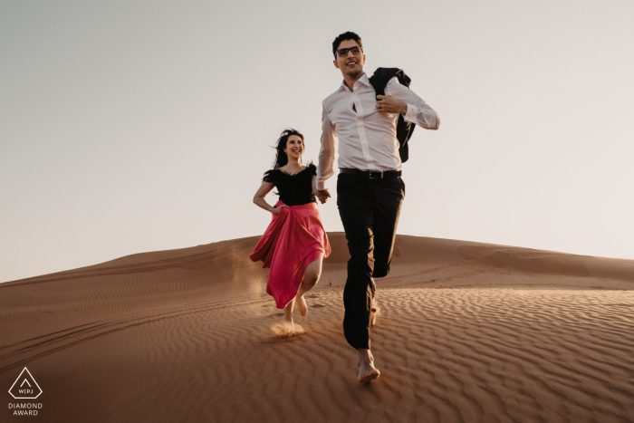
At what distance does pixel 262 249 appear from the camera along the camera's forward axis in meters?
4.72

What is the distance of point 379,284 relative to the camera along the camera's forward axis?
15461 millimetres

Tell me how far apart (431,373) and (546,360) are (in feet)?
3.02

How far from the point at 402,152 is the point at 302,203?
5.69 ft

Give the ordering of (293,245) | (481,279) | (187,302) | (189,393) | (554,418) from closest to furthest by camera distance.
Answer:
(554,418) < (189,393) < (293,245) < (187,302) < (481,279)

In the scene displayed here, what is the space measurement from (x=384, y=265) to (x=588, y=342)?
6.40ft

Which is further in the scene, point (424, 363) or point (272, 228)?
point (272, 228)

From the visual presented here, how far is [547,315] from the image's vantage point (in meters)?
4.39

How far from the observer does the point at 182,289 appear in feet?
57.8

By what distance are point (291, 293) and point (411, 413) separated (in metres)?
1.95

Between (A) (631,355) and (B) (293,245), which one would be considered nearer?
(A) (631,355)

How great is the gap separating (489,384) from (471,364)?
0.36 meters

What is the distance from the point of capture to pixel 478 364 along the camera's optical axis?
3.09m

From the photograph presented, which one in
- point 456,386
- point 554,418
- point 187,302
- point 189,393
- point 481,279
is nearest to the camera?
point 554,418

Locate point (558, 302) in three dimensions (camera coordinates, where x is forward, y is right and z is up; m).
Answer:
(5.29, 3.36, -1.27)

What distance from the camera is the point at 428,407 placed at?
259 centimetres

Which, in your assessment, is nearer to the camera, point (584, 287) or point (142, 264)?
point (584, 287)

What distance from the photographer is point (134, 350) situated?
5684 millimetres

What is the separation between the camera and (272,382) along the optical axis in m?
3.34

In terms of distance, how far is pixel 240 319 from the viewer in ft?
22.4

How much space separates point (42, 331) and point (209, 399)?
27.8ft

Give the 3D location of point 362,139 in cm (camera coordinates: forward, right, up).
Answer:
(300, 36, 57)

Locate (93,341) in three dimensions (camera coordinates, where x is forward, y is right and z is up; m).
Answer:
(7.07, -4.15, -2.42)
